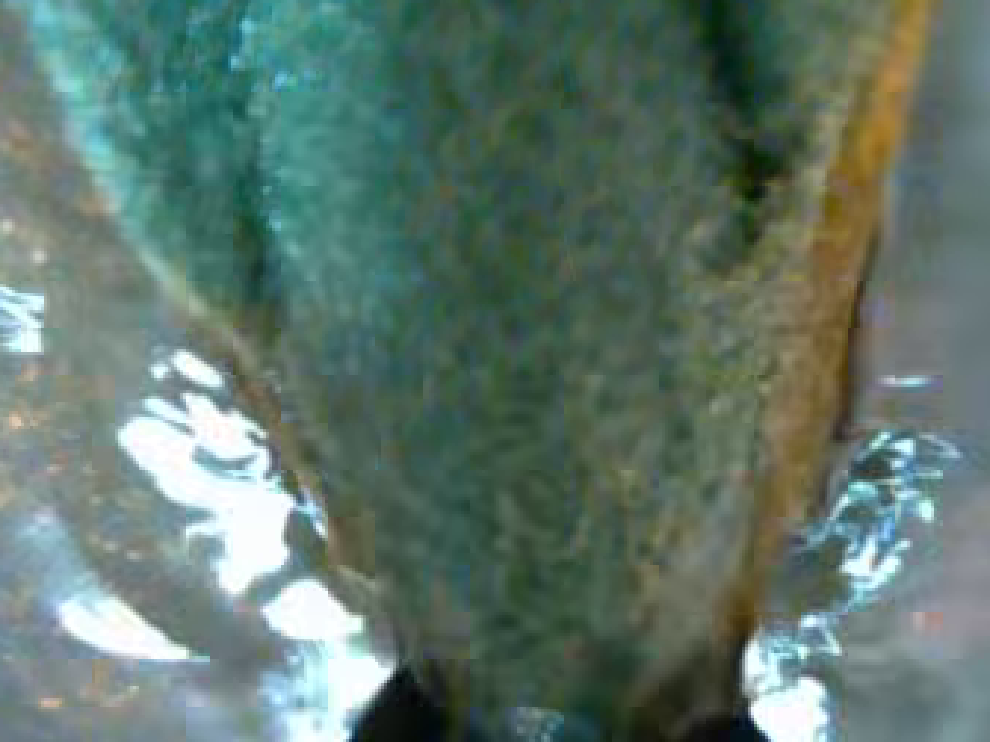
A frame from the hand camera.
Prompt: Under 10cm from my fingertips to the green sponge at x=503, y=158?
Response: yep

